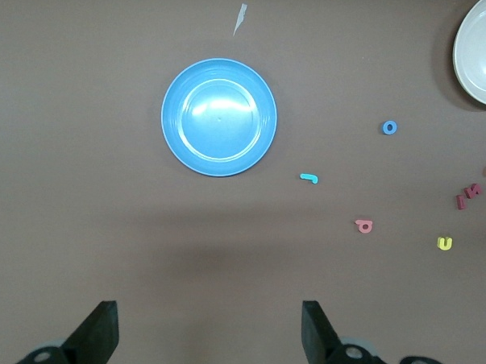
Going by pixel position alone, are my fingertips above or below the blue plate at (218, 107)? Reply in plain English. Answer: The fingertips appear below the blue plate at (218, 107) in the photo.
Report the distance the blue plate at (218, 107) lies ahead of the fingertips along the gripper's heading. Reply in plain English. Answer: 40.1 centimeters in the pointing direction.
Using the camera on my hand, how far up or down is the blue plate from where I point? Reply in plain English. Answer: Nudge it 17.2 centimeters up.
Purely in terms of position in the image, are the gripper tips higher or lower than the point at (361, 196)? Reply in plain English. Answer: The gripper tips are lower in the image.
